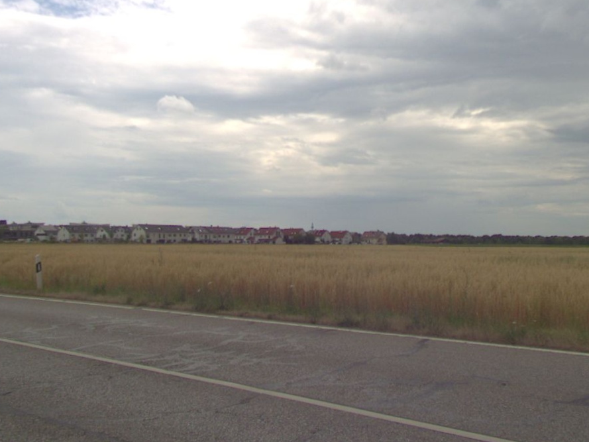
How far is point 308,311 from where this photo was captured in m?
11.8

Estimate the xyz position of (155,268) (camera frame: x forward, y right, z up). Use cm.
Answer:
(1757, -369, -124)

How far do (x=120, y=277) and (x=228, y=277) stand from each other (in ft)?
13.6

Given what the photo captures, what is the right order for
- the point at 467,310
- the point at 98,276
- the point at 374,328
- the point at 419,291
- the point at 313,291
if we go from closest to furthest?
the point at 374,328 → the point at 467,310 → the point at 419,291 → the point at 313,291 → the point at 98,276

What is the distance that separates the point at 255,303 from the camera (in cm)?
1337

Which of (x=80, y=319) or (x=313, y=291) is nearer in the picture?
(x=80, y=319)

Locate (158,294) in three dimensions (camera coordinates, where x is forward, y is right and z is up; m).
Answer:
(14.69, -3.02, -1.59)

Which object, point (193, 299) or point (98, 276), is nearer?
point (193, 299)

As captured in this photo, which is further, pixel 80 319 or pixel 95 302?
pixel 95 302

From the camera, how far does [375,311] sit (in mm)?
11975

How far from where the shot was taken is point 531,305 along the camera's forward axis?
1051 centimetres

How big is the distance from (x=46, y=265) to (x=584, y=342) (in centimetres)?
1663

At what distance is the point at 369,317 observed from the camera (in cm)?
1094

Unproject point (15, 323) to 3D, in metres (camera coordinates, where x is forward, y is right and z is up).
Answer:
(11.44, -4.82, -1.72)

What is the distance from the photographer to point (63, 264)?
2052cm

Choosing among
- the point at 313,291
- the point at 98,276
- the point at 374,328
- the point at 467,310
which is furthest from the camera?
the point at 98,276

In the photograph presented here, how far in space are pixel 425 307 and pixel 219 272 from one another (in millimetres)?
5825

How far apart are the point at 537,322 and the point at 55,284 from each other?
14.1m

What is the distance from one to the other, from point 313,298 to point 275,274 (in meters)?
1.58

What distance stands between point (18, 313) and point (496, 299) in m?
9.15

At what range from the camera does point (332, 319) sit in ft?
35.4

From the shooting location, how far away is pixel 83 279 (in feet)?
60.7

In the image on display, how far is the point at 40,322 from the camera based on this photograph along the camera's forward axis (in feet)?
38.0
